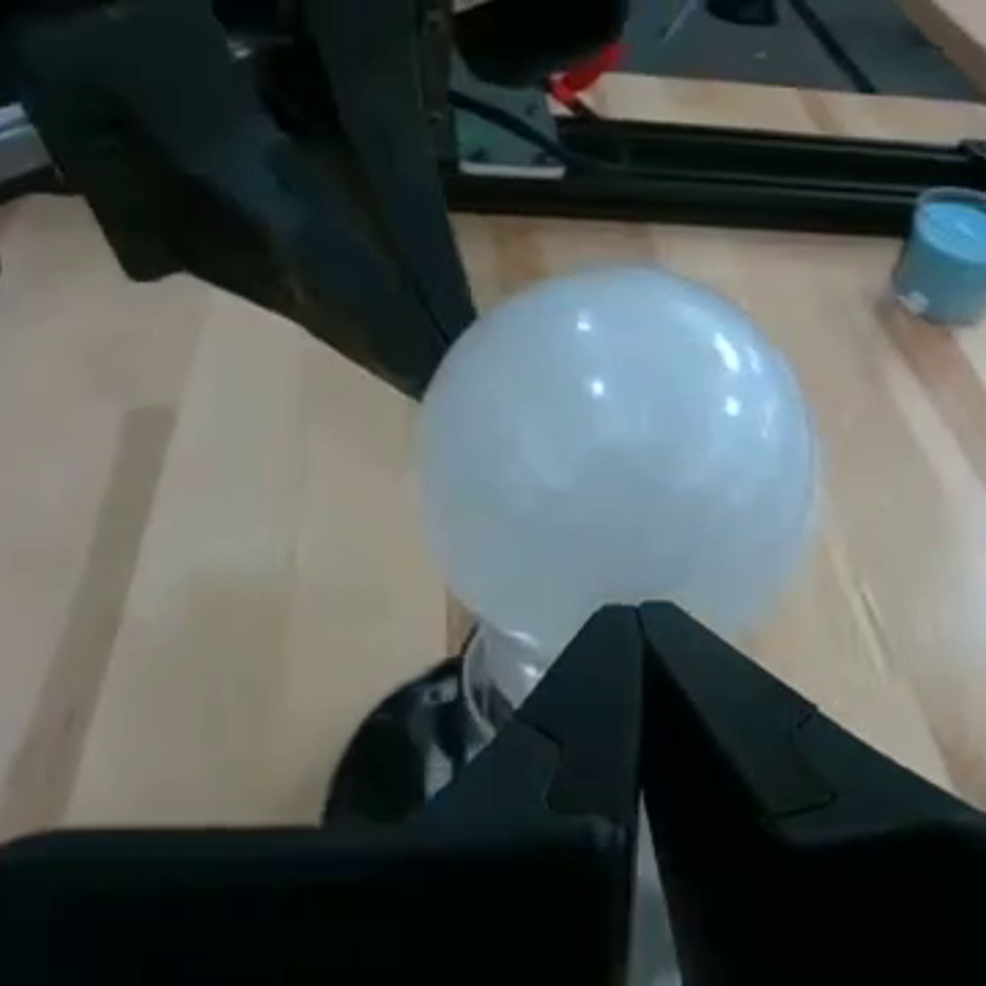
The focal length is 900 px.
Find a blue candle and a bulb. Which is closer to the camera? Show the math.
Blue candle: pixel (965, 242), depth ≈ 39.4 cm
Bulb: pixel (617, 436), depth ≈ 12.2 cm
Depths: 12.2 < 39.4
Closer: bulb
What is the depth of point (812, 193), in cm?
44.4
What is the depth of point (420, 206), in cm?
14.5
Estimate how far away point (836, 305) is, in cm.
40.9
